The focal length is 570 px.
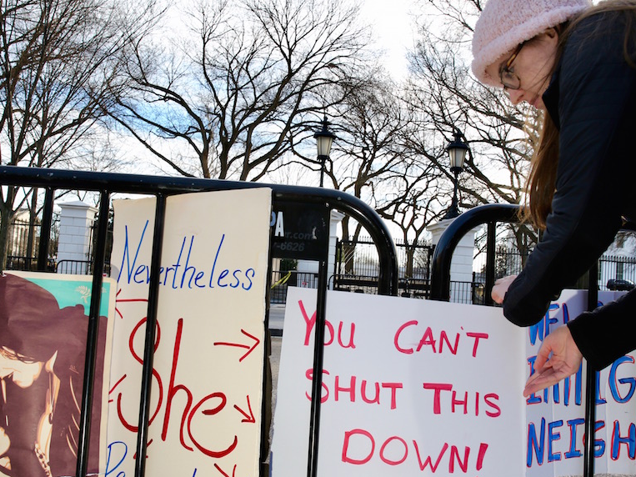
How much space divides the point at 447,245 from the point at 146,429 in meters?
1.13

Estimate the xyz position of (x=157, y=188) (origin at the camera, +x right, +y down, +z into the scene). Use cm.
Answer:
(-52, -16, 186)

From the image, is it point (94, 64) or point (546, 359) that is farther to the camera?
point (94, 64)

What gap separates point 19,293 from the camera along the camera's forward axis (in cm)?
177

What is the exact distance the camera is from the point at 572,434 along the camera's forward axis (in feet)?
6.65

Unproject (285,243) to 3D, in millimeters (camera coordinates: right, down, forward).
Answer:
(-104, 17, 1817)

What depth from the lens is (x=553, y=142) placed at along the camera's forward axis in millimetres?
1505

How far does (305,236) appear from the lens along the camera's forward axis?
184cm

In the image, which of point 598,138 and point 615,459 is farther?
point 615,459

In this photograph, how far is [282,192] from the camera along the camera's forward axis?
1.83m

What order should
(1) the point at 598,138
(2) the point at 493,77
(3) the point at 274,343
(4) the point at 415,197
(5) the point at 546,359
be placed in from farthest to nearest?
1. (4) the point at 415,197
2. (3) the point at 274,343
3. (5) the point at 546,359
4. (2) the point at 493,77
5. (1) the point at 598,138

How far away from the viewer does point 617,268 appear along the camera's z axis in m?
25.5

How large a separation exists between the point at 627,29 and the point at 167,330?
144 centimetres

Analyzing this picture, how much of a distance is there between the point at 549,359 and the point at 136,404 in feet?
4.31

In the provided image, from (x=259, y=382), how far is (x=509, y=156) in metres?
23.4

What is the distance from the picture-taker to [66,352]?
1767 mm

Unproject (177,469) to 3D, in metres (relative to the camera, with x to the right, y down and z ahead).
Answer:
(-0.42, 0.70, 1.71)

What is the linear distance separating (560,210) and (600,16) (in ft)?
1.39

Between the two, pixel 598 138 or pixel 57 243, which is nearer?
pixel 598 138

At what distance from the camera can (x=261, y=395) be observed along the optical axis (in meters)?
1.66

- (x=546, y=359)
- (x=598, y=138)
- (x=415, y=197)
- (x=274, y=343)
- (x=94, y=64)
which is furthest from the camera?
(x=415, y=197)

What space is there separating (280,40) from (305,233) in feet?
89.5

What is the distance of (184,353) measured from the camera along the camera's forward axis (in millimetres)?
1746
